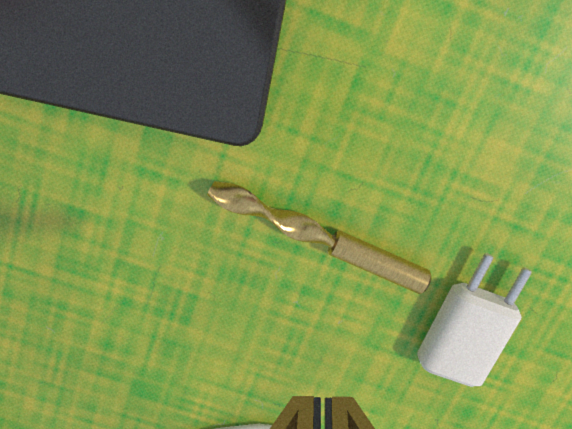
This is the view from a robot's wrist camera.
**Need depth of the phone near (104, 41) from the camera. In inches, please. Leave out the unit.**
7.9

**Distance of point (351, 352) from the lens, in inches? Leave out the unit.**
9.8

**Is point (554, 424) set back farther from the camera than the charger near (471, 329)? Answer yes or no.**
yes

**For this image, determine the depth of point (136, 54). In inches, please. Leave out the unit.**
7.9

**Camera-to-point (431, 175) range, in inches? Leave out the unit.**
8.5

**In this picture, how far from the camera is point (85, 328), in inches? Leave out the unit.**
10.1

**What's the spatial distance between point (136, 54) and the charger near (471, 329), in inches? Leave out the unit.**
7.2

